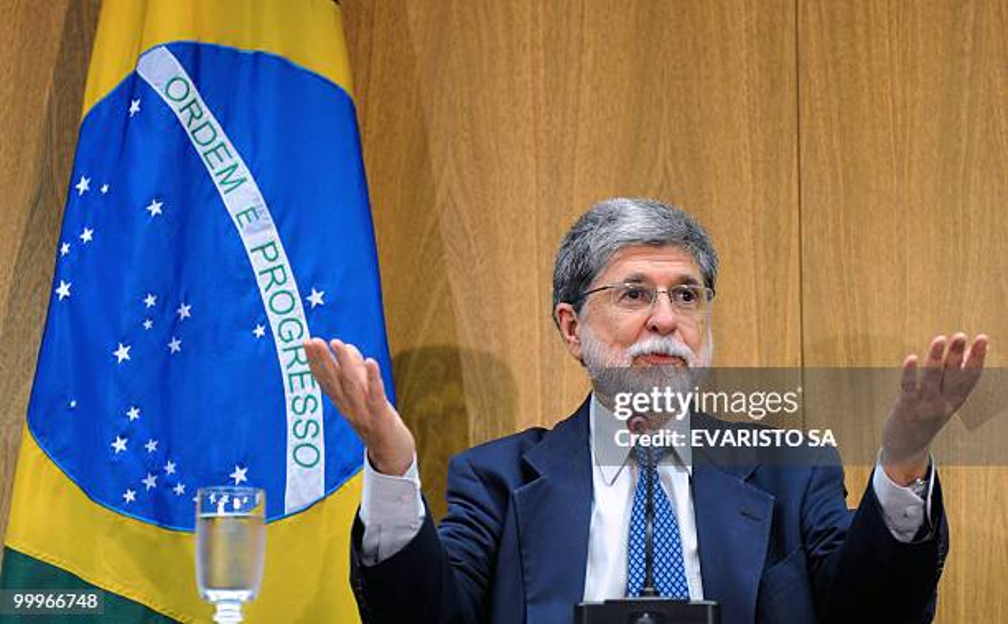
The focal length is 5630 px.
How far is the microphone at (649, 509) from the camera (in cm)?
591.9
